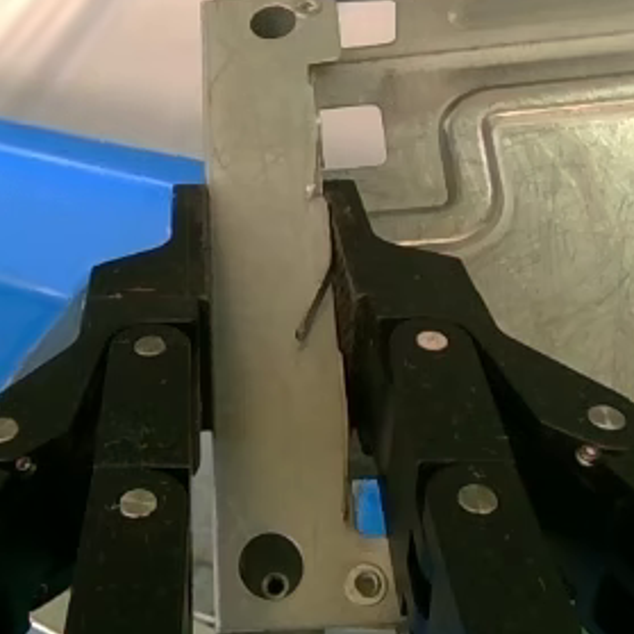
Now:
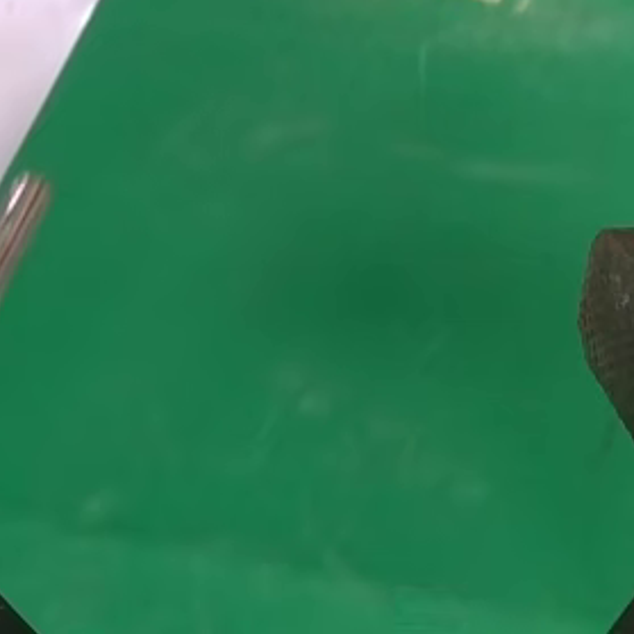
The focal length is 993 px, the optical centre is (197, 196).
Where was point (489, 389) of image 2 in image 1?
out of view
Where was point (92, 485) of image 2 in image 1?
out of view
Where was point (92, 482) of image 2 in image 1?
out of view
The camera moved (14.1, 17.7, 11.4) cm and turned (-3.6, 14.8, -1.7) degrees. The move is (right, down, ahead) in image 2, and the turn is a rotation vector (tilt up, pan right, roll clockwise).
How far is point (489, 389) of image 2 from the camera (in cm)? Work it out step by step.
In image 1: out of view, so can't triangulate
Depth by eye ≈ 33.2 cm
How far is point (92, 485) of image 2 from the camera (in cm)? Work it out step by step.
In image 1: out of view, so can't triangulate
Depth by eye ≈ 31.9 cm
